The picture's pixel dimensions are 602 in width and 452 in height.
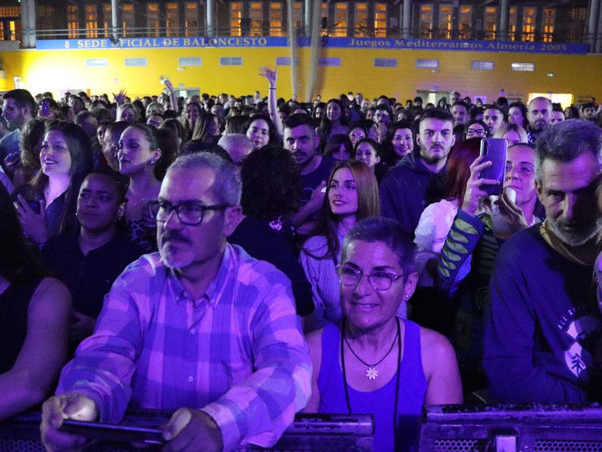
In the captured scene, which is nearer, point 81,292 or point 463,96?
point 81,292

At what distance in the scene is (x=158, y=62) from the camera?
83.9 feet

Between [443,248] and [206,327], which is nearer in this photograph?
[206,327]

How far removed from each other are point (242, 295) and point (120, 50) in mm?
26631

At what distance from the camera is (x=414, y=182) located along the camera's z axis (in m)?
4.19

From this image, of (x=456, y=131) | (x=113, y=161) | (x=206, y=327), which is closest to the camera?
(x=206, y=327)

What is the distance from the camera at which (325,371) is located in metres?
1.70

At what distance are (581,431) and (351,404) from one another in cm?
66

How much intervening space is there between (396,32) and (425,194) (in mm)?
26480

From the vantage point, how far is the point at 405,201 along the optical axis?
13.5ft

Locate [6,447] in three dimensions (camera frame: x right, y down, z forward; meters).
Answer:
(-0.60, 0.45, 1.16)

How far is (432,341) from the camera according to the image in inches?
69.4

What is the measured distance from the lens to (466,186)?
265 centimetres

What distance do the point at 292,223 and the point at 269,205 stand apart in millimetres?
959

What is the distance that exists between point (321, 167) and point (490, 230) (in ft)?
7.87

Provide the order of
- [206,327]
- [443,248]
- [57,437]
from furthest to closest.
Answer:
1. [443,248]
2. [206,327]
3. [57,437]

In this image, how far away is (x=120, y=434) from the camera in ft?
3.07

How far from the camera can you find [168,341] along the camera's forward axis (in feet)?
4.77

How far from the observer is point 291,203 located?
112 inches

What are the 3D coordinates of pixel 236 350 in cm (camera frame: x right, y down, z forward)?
(-16, 31, 145)

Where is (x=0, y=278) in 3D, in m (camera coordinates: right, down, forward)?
(-0.82, 0.14, 1.57)

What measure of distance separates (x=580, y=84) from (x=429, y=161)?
82.0ft

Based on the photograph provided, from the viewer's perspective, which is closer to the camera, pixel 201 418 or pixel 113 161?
pixel 201 418
